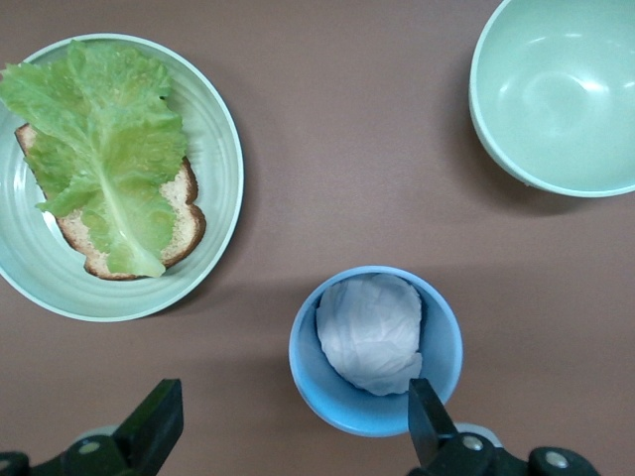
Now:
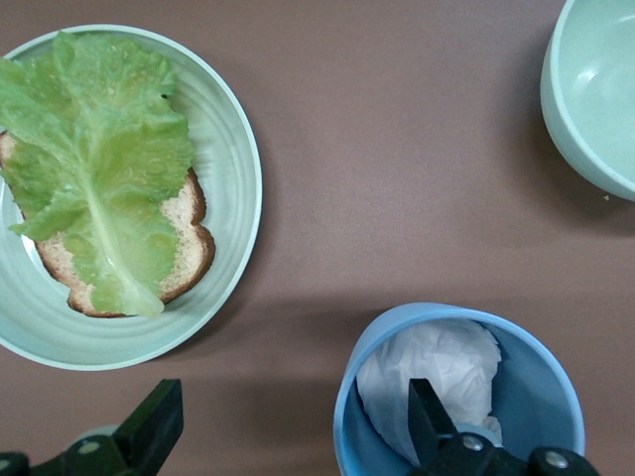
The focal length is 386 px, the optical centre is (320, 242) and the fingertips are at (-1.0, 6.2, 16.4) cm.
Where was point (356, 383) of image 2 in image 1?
[316, 329]
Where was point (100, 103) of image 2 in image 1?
[108, 102]
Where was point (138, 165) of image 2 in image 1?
[141, 154]
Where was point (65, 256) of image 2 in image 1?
[81, 229]
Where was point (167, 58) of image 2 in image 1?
[163, 63]
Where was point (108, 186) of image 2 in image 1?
[116, 172]
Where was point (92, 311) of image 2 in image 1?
[105, 274]
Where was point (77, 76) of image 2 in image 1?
[88, 79]
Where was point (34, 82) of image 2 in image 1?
[51, 83]
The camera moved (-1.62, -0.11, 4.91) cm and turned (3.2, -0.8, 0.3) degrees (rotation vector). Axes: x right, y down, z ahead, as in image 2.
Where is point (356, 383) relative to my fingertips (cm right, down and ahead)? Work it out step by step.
Match in image 1: (316, 329)
Lens distortion: small
Without the rotation = (316, 329) rotated by (-3.2, 0.8, -0.3) degrees = (322, 352)
Parallax in x = 322 - 356 = -34 px
Pixels from centre = 322 - 320 = 2 px
Depth = (focal length · move right - pixels from centre · move ahead) / parallax = (386 · (-1.62) - 2 · 4.91) / (-34) = (-625.32 - 9.82) / (-34) = -635.14 / (-34) = 18.7 cm
Right of the camera = (x - centre x) · depth / focal length = (356 - 320) · 18.7 / 386 = 1.7 cm
Down from the camera = (y - centre y) · depth / focal length = (383 - 242) · 18.7 / 386 = 6.8 cm
From the fingertips = (right, down, depth) - fingertips = (1.7, 6.8, 18.7) - (-1.0, 6.2, 16.4) = (2.7, 0.6, 2.3) cm
If I closed now, would that point be between the fingertips? no
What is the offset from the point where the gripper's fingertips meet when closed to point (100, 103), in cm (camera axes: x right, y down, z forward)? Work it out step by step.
Match in image 1: (108, 102)
Lens distortion: small
Without the rotation = (108, 102) rotated by (-3.2, 0.8, -0.3) degrees = (118, 128)
Parallax in y = 128 - 103 = 25 px
Pixels from centre = 128 - 242 = -114 px
Depth = (focal length · move down - pixels from centre · move ahead) / parallax = (386 · (-0.11) - (-114) · 4.91) / 25 = (-42.46 - (-559.74)) / 25 = 517.28 / 25 = 20.7 cm
Right of the camera = (x - centre x) · depth / focal length = (100 - 320) · 20.7 / 386 = -11.8 cm
Down from the camera = (y - centre y) · depth / focal length = (103 - 242) · 20.7 / 386 = -7.5 cm
From the fingertips = (right, down, depth) - fingertips = (-11.8, -7.5, 20.7) - (-1.0, 6.2, 16.4) = (-10.8, -13.7, 4.3) cm
If I closed now, would that point be between the fingertips? no
